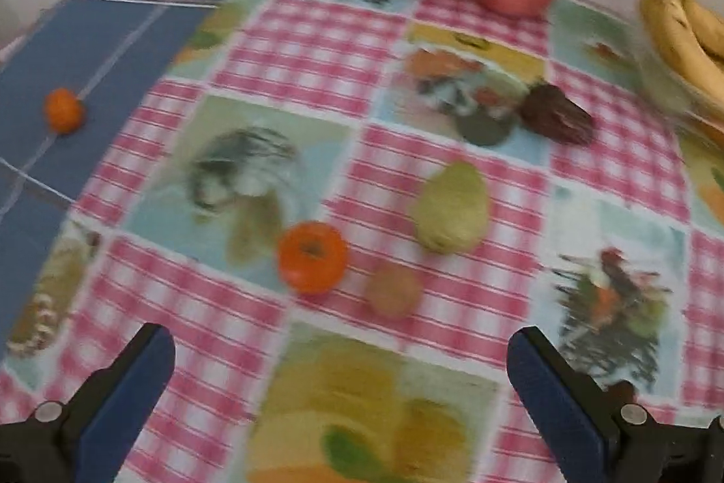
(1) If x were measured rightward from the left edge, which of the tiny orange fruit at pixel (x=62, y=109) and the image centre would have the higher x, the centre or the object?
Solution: the centre
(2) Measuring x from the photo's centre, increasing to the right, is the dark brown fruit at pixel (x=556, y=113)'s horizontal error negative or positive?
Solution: positive
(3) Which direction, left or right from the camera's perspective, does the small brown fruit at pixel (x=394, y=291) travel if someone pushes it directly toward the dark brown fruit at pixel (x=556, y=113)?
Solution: right
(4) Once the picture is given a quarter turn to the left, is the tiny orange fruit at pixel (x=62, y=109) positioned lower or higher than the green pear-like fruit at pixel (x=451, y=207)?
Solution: lower
